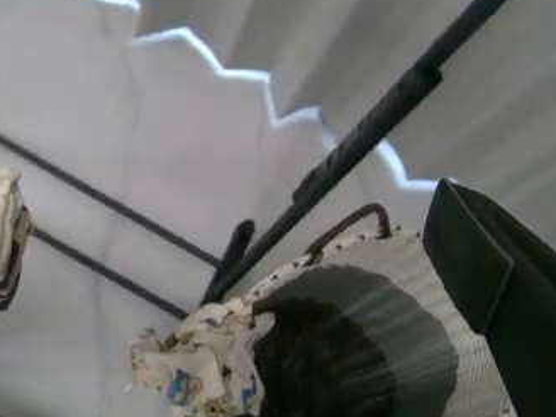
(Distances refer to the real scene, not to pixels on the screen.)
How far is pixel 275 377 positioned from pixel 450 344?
1.142 feet

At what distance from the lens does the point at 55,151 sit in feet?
3.796

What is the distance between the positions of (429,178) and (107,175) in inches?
33.00

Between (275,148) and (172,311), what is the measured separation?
0.516 m

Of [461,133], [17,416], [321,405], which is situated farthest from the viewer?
[461,133]

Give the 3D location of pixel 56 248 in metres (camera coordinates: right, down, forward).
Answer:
(-0.451, 0.081, 1.060)

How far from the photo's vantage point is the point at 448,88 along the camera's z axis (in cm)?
126.6

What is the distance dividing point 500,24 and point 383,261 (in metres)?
0.527

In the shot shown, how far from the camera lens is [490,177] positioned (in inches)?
56.84

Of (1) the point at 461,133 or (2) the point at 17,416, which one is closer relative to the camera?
(2) the point at 17,416

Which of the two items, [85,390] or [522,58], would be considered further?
[522,58]

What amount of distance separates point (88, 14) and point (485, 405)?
1.225 m

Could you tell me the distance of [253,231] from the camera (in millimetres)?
1239

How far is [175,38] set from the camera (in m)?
1.427

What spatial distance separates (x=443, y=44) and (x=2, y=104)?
99.4cm

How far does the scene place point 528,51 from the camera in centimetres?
113.4

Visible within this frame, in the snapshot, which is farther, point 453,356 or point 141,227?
point 141,227

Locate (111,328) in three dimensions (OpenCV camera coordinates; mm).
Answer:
(-330, 236, 1041)

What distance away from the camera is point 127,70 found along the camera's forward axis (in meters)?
1.329

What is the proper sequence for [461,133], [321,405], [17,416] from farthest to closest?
[461,133] → [321,405] → [17,416]

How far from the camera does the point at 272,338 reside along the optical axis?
44.50 inches

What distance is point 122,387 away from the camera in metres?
1.004

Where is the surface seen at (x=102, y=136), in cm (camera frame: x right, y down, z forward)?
(-40.7, -16.8, 122.4)
